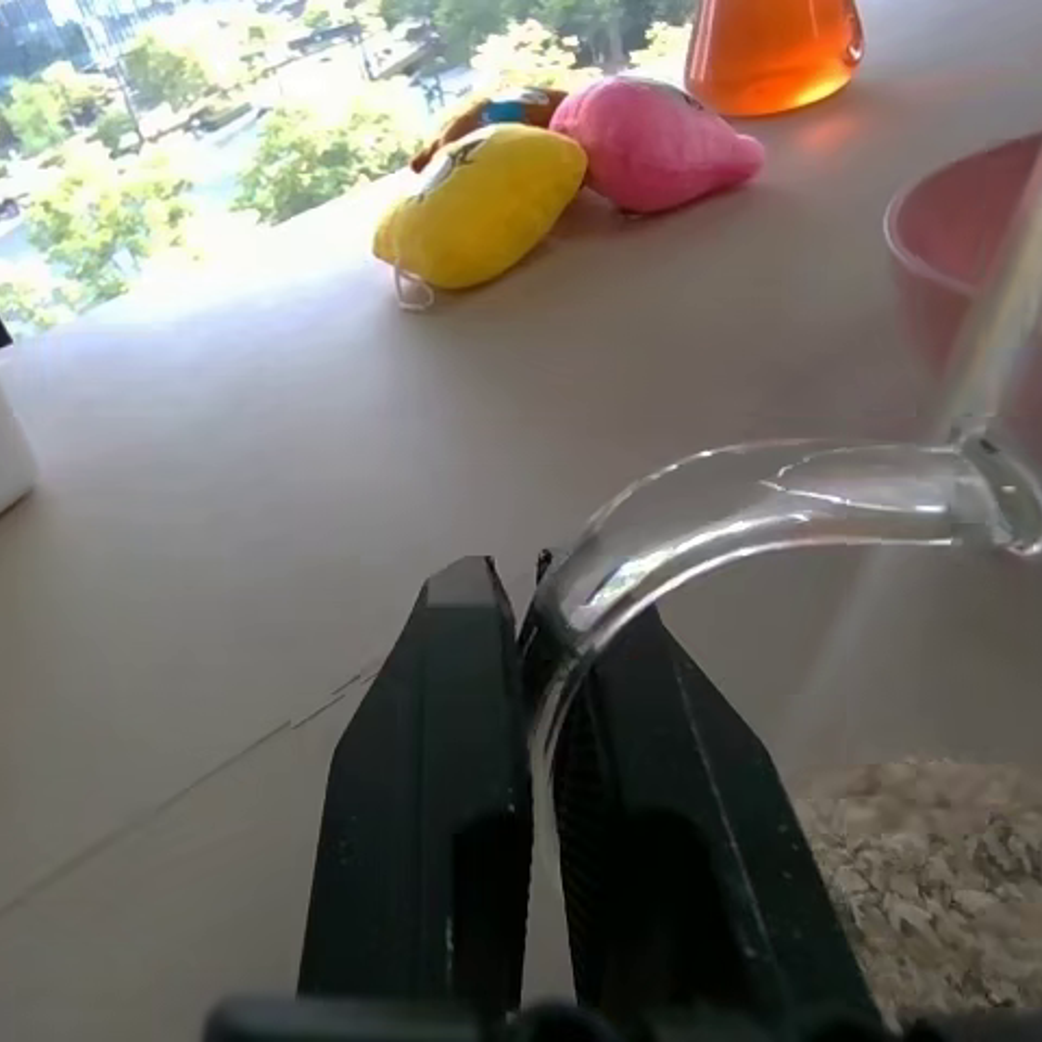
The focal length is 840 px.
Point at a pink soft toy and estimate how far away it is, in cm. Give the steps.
Location: (658, 142)
Opposite edges: (569, 93), (714, 192)
Apparent size = √((714 - 569)² + (192 - 93)²) = 176 px
Real size ≈ 8.2 cm
Depth = focal length · real size / apparent size = 840 · 8.2 / 176 = 39.1 cm
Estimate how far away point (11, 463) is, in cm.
32.1
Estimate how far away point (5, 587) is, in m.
0.292
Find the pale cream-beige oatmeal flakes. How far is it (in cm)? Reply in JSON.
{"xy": [951, 880], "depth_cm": 12.4}
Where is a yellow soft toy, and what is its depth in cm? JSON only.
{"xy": [485, 200], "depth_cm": 35.9}
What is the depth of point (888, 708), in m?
0.155
